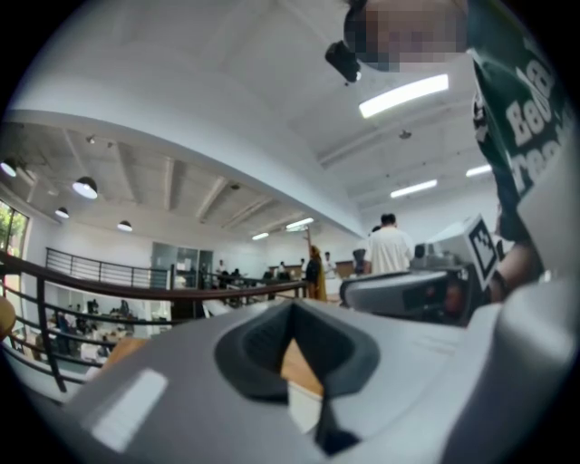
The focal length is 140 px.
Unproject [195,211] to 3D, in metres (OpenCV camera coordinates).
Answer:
(-4.146, -0.870, 5.152)

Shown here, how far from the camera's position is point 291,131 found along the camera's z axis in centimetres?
227.7

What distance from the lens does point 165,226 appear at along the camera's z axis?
4.462 metres

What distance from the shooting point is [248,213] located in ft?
16.174

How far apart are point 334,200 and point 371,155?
56.83 inches

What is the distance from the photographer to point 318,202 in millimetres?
2417

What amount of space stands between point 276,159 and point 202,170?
8.963ft

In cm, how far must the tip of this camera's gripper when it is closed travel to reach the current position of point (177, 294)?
111.7

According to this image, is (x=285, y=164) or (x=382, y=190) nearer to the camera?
(x=285, y=164)

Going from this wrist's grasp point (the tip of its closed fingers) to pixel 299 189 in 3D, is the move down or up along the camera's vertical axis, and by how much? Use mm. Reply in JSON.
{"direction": "up", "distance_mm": 697}

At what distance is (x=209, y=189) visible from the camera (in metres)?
3.994

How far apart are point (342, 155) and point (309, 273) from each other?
2674 millimetres

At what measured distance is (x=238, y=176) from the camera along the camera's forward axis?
1380mm

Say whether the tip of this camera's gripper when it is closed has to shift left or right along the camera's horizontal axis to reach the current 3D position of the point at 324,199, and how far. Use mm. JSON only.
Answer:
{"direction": "right", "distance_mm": 653}

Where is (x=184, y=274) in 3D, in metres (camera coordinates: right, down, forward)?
(-4.812, 1.909, 5.079)

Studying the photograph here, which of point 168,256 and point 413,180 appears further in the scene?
point 168,256

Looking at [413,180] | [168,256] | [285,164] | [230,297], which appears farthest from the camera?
[168,256]

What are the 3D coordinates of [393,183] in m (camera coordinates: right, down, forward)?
(3.038, -1.439, 3.393)

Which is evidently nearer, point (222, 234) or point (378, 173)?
point (378, 173)

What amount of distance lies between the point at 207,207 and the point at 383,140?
5547 mm

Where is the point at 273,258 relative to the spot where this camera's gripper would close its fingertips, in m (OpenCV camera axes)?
(-0.835, 1.166, 5.939)

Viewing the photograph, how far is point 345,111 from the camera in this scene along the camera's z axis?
1887 mm

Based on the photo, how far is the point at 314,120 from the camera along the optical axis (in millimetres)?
2116

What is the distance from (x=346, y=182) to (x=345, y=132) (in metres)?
1.600

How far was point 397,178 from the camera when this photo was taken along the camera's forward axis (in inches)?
124.24

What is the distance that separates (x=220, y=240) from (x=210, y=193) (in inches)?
106.83

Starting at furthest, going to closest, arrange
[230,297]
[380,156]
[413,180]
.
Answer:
[413,180]
[380,156]
[230,297]
